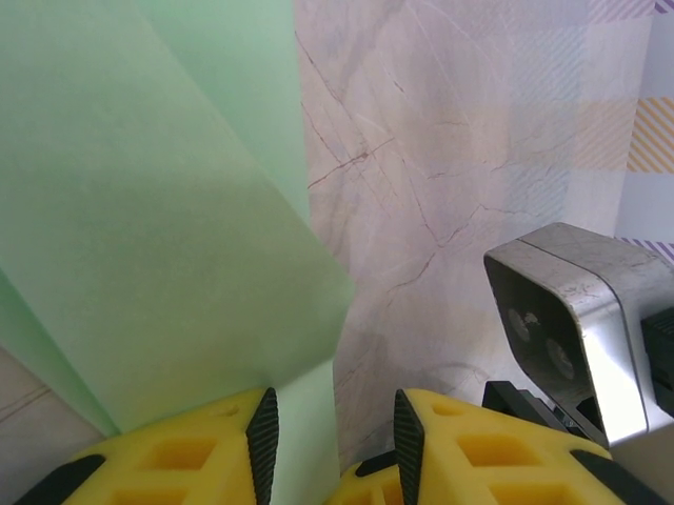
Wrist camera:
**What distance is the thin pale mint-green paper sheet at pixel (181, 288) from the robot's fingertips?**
44 mm.

